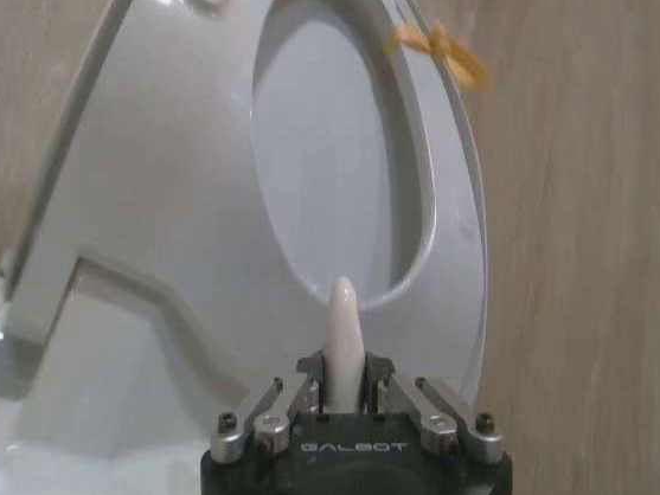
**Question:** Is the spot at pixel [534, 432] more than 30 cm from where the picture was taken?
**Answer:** yes

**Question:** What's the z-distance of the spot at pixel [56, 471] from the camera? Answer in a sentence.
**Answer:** The distance between the camera and the spot at pixel [56, 471] comes out to 21 cm.

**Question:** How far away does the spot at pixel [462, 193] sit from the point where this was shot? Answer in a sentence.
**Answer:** The spot at pixel [462, 193] has a depth from the camera of 42 cm.

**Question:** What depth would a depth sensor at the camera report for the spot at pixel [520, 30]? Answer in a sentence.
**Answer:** Seen from the camera, the spot at pixel [520, 30] lies at a depth of 93 cm.

